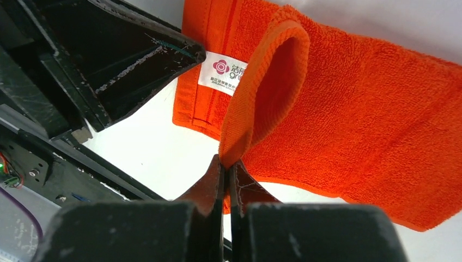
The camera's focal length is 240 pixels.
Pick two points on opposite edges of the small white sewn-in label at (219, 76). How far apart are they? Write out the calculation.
Physical size ≈ 2.9 cm
Edges: (215, 89), (227, 56)
Size in the image = √((227 - 215)² + (89 - 56)²) = 35 px
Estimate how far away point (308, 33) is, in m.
0.149
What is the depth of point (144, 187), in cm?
30.0
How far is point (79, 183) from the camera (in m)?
0.321
